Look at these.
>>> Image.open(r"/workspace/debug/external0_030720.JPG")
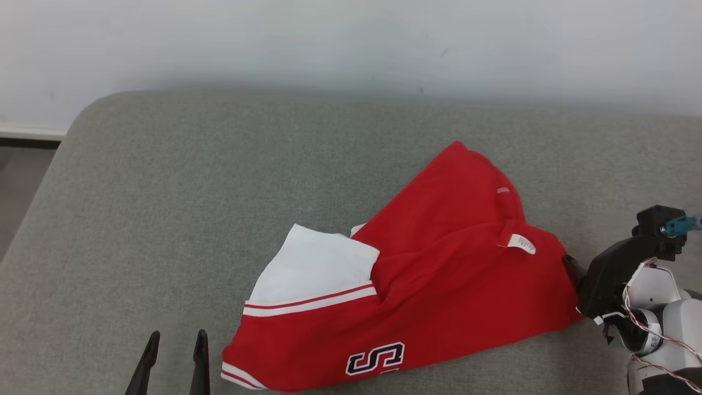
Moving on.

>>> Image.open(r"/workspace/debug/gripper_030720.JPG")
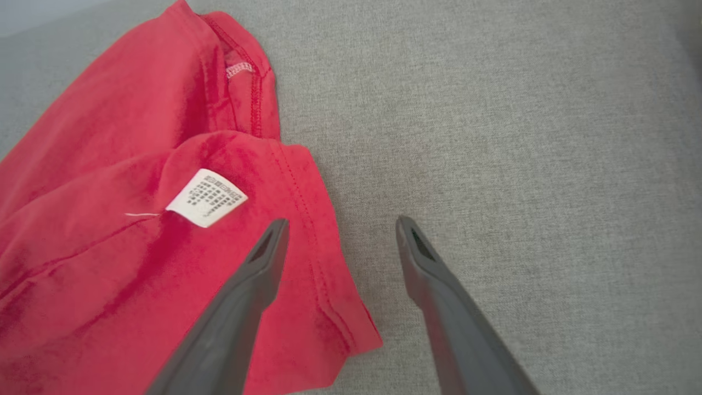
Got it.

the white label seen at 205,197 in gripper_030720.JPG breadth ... 2.2 cm.
